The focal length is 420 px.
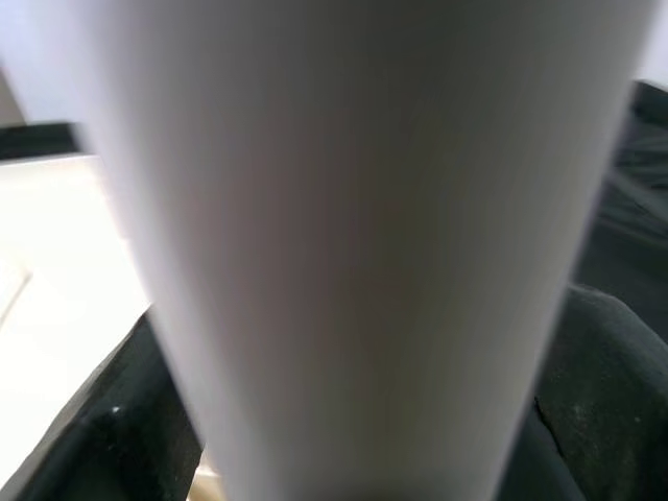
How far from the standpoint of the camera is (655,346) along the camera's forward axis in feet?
0.202

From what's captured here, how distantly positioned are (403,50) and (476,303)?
31 millimetres

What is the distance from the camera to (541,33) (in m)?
0.041

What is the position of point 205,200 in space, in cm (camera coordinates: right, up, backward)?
(-1.5, 0.5, -4.9)

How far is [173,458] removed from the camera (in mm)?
64

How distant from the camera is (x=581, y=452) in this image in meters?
0.067

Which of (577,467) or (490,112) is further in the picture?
(577,467)

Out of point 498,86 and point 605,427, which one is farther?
point 605,427

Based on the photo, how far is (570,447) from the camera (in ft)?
0.227

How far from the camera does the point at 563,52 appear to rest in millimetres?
45

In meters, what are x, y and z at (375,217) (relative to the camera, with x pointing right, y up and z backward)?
(0.005, 0.003, -0.047)

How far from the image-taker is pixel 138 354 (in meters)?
0.063

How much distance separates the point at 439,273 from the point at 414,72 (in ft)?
0.075

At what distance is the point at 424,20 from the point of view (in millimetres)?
38

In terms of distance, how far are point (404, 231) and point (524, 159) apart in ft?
0.051

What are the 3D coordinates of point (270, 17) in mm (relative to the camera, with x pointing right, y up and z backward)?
(-6, 21, -38)

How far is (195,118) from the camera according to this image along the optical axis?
0.045 metres

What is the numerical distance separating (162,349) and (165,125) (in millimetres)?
36

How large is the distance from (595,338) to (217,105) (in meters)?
0.063

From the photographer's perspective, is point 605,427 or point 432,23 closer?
point 432,23

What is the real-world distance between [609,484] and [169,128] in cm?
7.9
